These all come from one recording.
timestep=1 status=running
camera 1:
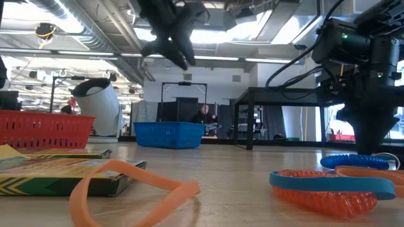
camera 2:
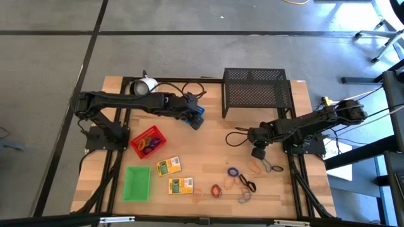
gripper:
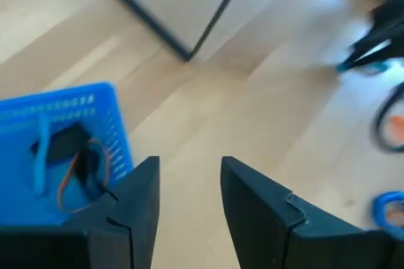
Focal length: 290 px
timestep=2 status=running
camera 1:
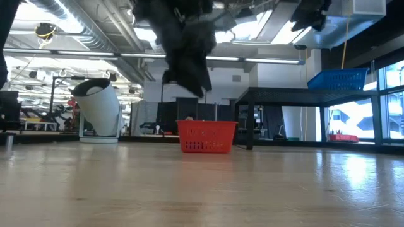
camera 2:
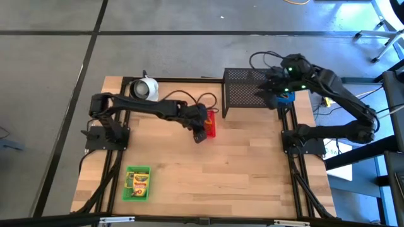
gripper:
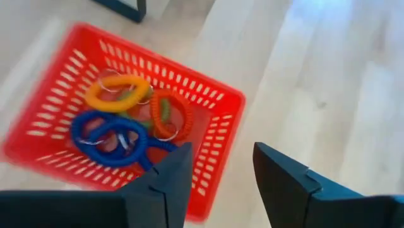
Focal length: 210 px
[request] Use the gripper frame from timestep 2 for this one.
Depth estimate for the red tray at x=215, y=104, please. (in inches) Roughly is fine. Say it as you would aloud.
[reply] Eight inches.
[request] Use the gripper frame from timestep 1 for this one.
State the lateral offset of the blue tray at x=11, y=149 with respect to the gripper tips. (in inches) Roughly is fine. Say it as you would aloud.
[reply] Six inches to the left.
